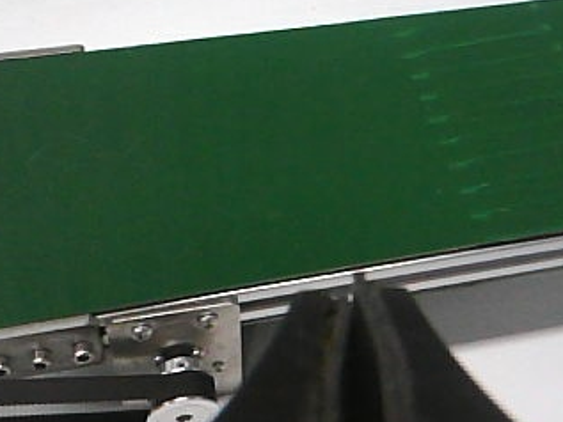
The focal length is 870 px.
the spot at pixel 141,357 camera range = 34.3 cm
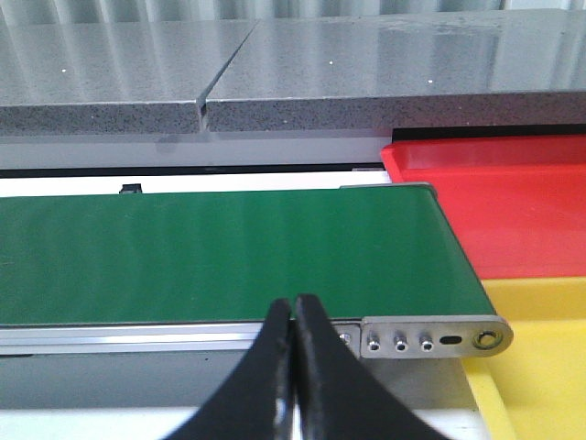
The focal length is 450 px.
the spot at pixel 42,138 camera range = 55.2 cm
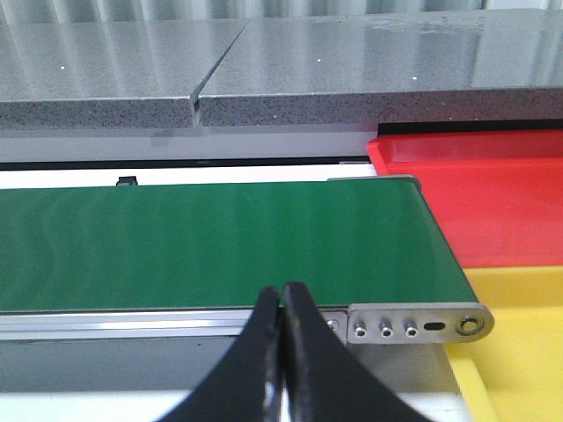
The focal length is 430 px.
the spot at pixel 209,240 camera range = 30.7 cm
